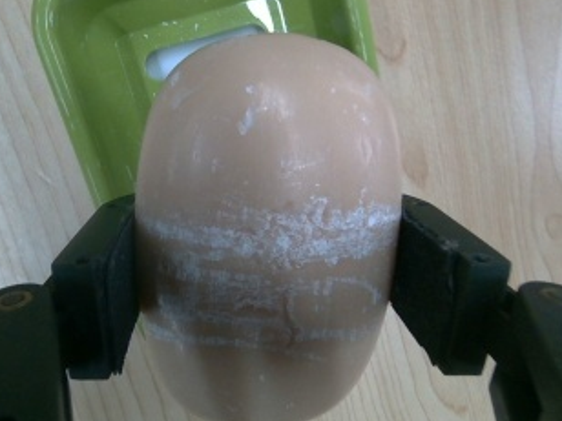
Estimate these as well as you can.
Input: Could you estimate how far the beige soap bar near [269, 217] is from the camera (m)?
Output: 0.063 meters.
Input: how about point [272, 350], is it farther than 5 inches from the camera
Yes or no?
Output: No
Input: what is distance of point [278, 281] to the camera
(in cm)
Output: Point [278, 281] sits about 6.6 centimeters away.
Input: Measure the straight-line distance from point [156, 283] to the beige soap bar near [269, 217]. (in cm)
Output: My estimate is 2.6 centimeters.
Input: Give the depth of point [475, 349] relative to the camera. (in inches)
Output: Looks like 2.9 inches.
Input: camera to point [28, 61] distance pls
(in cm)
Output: 13.0 centimeters or so.
